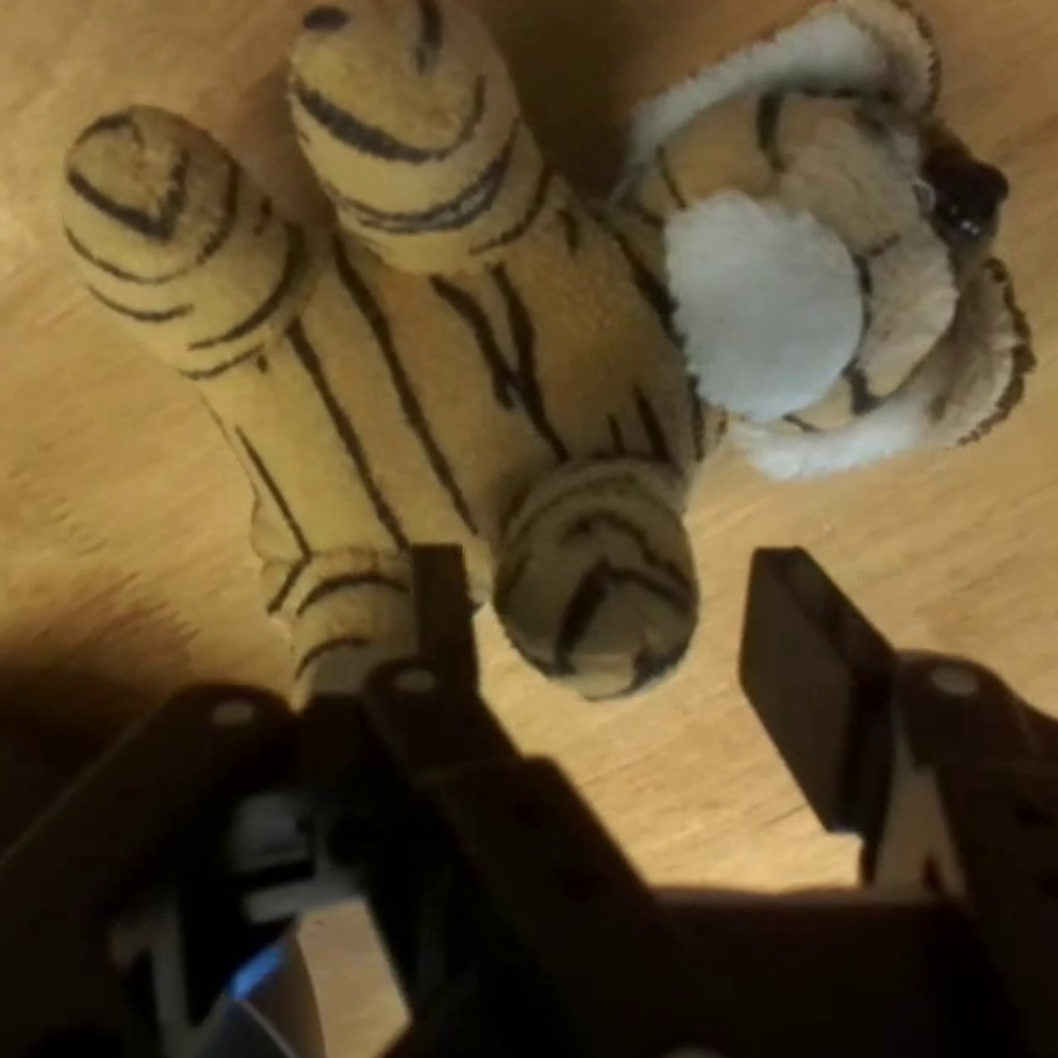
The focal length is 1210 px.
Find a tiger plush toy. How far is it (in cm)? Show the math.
Pixel: (482, 361)
Edge pixels: (242, 466), (933, 105)
Span in the image = sqrt((933 - 242)^2 + (466 - 105)^2) = 780 px
Physical span ≈ 11.9 cm
Distance = focal length * physical span / span in the image = 1210 * 11.9 / 780 = 18.5 cm
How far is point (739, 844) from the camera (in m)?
0.30
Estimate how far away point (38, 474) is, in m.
0.25
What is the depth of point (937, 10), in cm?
19.7
